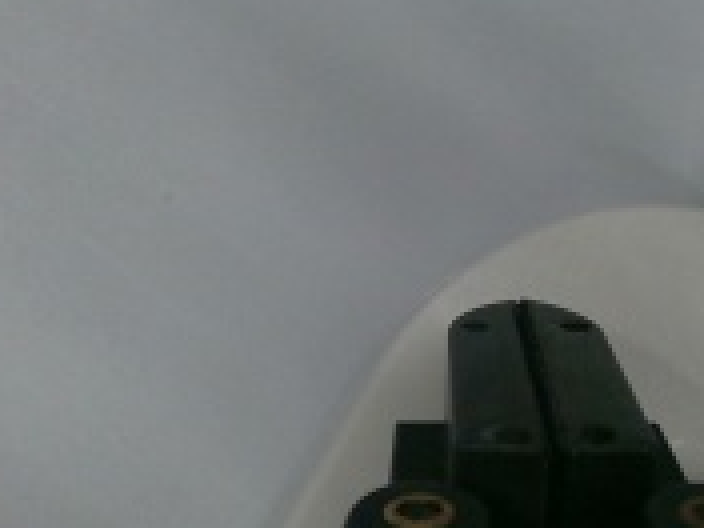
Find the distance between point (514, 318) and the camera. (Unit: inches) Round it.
roughly 4 in
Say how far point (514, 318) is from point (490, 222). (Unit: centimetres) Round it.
roughly 4 cm
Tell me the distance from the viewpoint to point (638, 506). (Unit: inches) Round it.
roughly 3 in
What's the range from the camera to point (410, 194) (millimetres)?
roughly 151 mm
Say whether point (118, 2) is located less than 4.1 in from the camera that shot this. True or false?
false
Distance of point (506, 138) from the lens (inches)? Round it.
roughly 6 in
